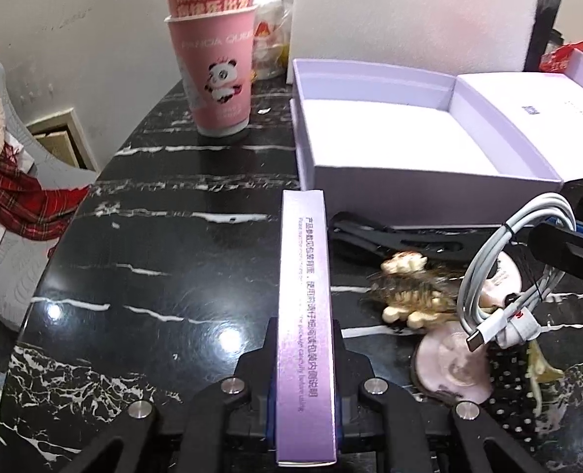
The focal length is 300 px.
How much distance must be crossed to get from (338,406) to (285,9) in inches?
17.73

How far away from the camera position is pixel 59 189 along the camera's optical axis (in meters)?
0.637

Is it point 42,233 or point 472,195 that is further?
point 42,233

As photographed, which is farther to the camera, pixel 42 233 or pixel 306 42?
pixel 42 233

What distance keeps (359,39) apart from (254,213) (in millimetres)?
292

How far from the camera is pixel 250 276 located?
0.617 feet

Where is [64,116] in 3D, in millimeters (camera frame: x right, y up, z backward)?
(-651, 351, -631)

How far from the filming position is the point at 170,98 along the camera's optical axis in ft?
1.238

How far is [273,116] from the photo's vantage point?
1.069 feet

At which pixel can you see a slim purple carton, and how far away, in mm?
(305, 321), 79 mm

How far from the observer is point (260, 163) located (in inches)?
10.40

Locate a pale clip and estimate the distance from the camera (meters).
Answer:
[411, 299], 0.154 meters

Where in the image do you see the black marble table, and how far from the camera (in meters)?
(145,272), 0.189 meters

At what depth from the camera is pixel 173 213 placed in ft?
0.739

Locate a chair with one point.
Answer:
[10,238]

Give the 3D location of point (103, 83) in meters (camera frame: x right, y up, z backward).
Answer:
(-0.476, 0.393, -0.583)

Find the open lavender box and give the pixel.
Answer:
(430, 174)

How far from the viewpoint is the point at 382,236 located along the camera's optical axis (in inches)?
7.10

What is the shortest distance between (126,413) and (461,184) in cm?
21.6

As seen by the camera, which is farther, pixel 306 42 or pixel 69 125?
pixel 69 125

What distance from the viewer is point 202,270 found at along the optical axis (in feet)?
0.624

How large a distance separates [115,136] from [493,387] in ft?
3.001

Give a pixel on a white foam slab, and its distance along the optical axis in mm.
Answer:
(411,2), 279 mm
